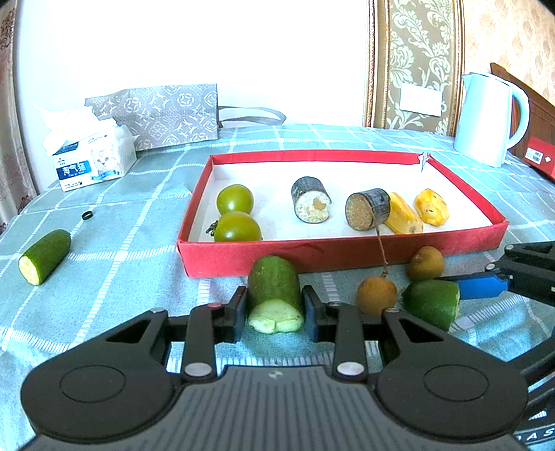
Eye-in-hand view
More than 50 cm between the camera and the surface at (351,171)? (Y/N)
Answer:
N
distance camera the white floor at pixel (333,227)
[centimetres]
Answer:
roughly 23.7 cm
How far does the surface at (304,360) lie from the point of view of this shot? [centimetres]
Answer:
roughly 13.1 cm
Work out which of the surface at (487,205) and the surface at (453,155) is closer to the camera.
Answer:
the surface at (487,205)
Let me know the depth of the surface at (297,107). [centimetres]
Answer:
roughly 73.7 cm
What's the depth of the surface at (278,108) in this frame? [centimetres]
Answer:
roughly 73.2 cm
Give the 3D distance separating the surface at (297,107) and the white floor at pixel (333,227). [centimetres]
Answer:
roughly 62.7 cm
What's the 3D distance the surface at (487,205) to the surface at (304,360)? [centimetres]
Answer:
roughly 26.3 cm
